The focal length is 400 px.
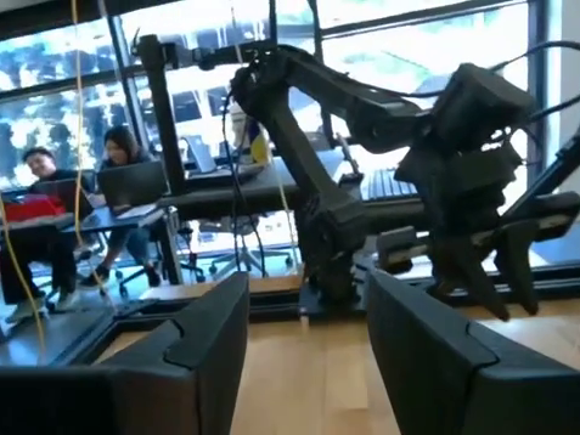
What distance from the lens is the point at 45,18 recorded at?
2707 mm

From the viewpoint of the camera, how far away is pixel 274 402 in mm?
432

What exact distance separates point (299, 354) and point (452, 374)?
475 mm

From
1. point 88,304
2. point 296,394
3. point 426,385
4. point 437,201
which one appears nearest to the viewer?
point 426,385

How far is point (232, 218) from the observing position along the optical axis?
0.951 meters

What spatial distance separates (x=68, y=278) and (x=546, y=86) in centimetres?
366.4

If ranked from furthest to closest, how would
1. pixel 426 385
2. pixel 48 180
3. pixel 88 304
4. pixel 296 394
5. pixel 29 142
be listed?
1. pixel 29 142
2. pixel 88 304
3. pixel 48 180
4. pixel 296 394
5. pixel 426 385

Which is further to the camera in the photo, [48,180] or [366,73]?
[366,73]

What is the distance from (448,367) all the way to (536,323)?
53.9 centimetres

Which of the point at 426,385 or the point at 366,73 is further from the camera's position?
the point at 366,73

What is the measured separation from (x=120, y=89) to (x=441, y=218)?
328.2cm

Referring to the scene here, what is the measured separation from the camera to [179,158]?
101.3 centimetres

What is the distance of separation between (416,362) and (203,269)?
2873 mm

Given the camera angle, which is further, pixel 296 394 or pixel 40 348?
pixel 40 348

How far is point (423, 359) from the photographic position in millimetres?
74

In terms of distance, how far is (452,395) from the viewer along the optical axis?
0.211 feet

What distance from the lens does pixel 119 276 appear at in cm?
295.5

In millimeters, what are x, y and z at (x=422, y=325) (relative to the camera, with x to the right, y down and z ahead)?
(25, 20, 75)

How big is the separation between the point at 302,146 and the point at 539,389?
56.5 centimetres

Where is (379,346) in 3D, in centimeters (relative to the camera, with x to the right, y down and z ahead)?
(2.2, 3.2, 9.9)

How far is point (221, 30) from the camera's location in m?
2.795

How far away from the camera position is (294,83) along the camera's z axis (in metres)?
0.553

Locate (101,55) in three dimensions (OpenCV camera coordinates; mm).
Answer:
(-1486, -1279, 3029)
